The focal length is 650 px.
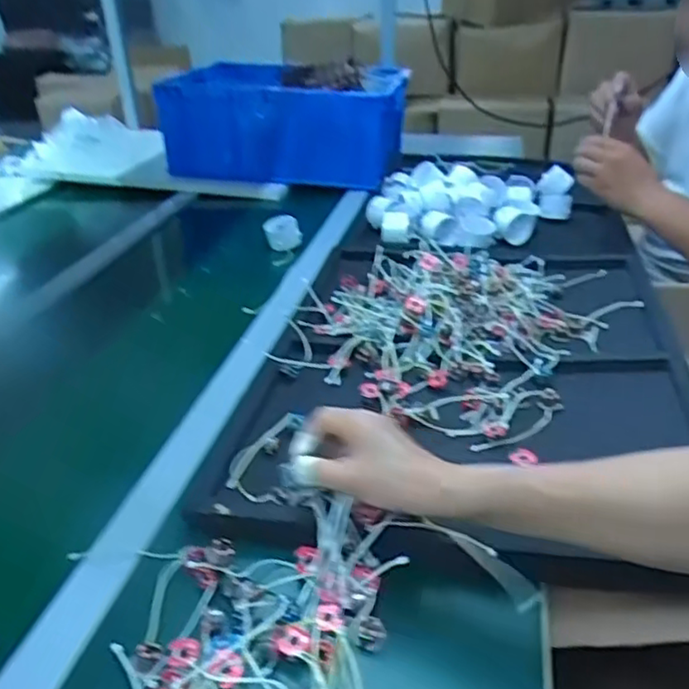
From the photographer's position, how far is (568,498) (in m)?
0.375

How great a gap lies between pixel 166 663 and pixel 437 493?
0.199 meters

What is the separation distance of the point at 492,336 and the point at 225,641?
17.38 inches

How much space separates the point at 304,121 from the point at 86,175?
1.676 feet

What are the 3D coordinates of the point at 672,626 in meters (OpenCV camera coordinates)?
(0.224, 0.193, 0.443)

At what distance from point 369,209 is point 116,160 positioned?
703 mm

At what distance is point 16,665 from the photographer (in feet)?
1.513

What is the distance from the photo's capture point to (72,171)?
1.425 metres

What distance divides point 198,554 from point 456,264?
1.629 feet

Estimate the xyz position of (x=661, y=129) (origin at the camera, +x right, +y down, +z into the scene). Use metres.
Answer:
(0.561, -0.381, 1.150)

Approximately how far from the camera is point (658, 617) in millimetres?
451

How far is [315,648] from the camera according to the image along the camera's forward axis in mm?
410

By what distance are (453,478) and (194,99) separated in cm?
113.2

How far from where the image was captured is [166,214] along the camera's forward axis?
1.392 meters

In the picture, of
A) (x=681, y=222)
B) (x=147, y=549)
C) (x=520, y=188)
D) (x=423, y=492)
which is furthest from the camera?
(x=520, y=188)

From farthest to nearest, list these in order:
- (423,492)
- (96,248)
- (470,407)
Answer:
(96,248), (470,407), (423,492)

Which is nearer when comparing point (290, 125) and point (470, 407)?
point (470, 407)

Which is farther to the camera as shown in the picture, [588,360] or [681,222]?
[681,222]

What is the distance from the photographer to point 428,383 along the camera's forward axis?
2.176 feet

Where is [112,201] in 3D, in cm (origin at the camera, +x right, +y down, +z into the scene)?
(-52.5, -32.3, 146.5)

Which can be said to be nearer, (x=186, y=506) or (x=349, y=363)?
(x=186, y=506)

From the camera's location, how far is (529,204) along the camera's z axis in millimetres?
1074

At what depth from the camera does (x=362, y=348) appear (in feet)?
2.324
